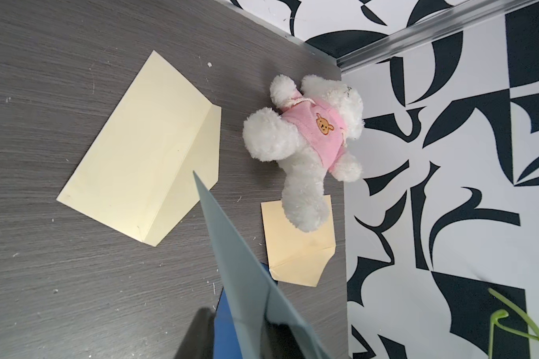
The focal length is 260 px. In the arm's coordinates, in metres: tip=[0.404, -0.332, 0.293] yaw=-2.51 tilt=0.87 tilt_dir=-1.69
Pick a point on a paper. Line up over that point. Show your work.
Paper: at (267, 304)
Spot straight below the gripper: (86, 245)
Gap right in the picture ≈ 0.000 m
Gap up in the picture ≈ 0.010 m (measured parallel to the ground, though from here the point appears below the landing spot)
Picture right, in the arm's axes = (cos(yaw), sin(yaw)) = (cos(-2.51), sin(-2.51)) = (-0.807, -0.590)
Picture up, in the arm's axes = (-sin(yaw), cos(yaw)) = (0.590, -0.807)
Move = gap right · picture right + gap up · picture up = 0.000 · (-0.807, -0.590) + 0.010 · (0.590, -0.807) = (0.006, -0.008) m
Target = tip + move = (0.404, -0.332) + (0.006, -0.008) = (0.410, -0.340) m
Distance to move = √(0.006² + (-0.008)²) = 0.010 m
Lined up before moving (within 0.02 m)? 0.010 < 0.02, so yes
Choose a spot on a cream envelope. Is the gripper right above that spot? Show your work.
Cream envelope: at (130, 186)
Spot straight below the gripper: (86, 245)
Gap right in the picture ≈ 0.046 m
Gap up in the picture ≈ 0.064 m
Picture right, in the arm's axes = (cos(yaw), sin(yaw)) = (cos(-2.51), sin(-2.51)) = (-0.807, -0.590)
Picture up, in the arm's axes = (-sin(yaw), cos(yaw)) = (0.590, -0.807)
Move = gap right · picture right + gap up · picture up = 0.046 · (-0.807, -0.590) + 0.064 · (0.590, -0.807) = (0.001, -0.079) m
Target = tip + move = (0.404, -0.332) + (0.001, -0.079) = (0.405, -0.411) m
Distance to move = √(0.001² + (-0.079)²) = 0.079 m
Lined up (within 0.02 m)? 0.079 ≥ 0.02, so no
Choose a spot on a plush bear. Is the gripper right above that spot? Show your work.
Plush bear: at (301, 138)
Spot straight below the gripper: (86, 245)
Gap right in the picture ≈ 0.294 m
Gap up in the picture ≈ 0.144 m
Picture right, in the arm's axes = (cos(yaw), sin(yaw)) = (cos(-2.51), sin(-2.51)) = (-0.807, -0.590)
Picture up, in the arm's axes = (-sin(yaw), cos(yaw)) = (0.590, -0.807)
Move = gap right · picture right + gap up · picture up = 0.294 · (-0.807, -0.590) + 0.144 · (0.590, -0.807) = (-0.152, -0.290) m
Target = tip + move = (0.404, -0.332) + (-0.152, -0.290) = (0.252, -0.622) m
Distance to move = √((-0.152)² + (-0.290)²) = 0.327 m
Lined up (within 0.02 m)? 0.327 ≥ 0.02, so no
